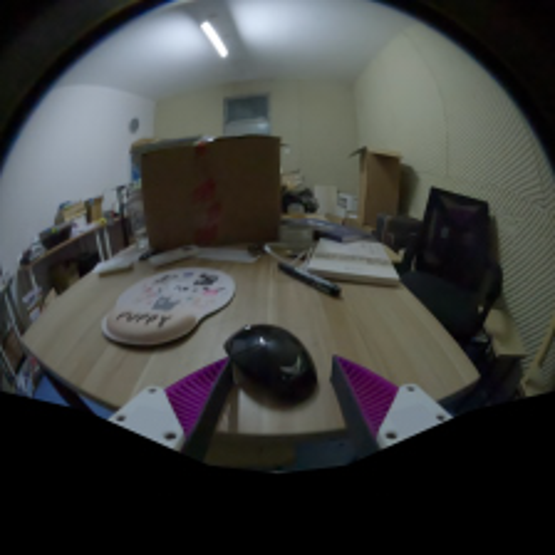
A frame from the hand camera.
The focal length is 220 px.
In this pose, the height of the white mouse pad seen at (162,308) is 2.2 cm.
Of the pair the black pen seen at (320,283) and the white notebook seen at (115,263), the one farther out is the white notebook.
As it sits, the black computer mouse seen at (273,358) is 3.7 cm tall.
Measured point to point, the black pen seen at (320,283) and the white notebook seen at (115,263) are 60.4 cm apart.
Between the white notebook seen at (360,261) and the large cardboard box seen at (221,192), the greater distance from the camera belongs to the large cardboard box.
